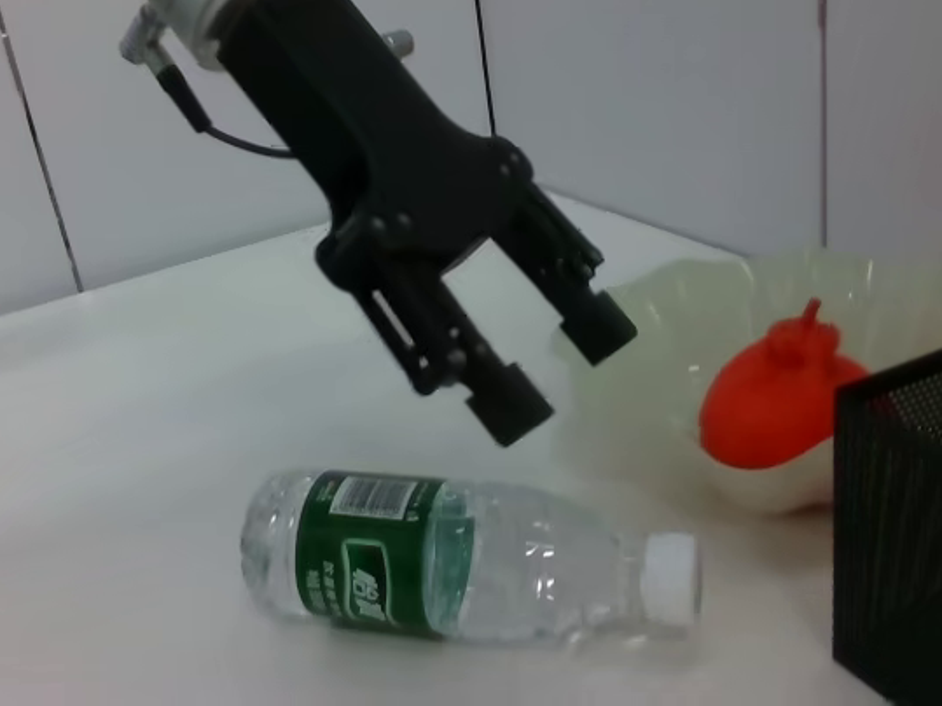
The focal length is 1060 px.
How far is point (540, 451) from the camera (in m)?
0.548
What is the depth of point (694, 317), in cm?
58.9
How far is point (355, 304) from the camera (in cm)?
77.0
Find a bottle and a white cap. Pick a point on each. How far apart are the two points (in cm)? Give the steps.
Bottle: pixel (436, 558), depth ≈ 40.1 cm
White cap: pixel (668, 582), depth ≈ 38.1 cm
Difference in the image plane ≈ 8.2 cm
Depth difference = 40.1 − 38.1 = 2.0 cm
Total distance = √(difference in the image plane² + depth difference²) = √(8.2² + 2.0²) = 8.4 cm
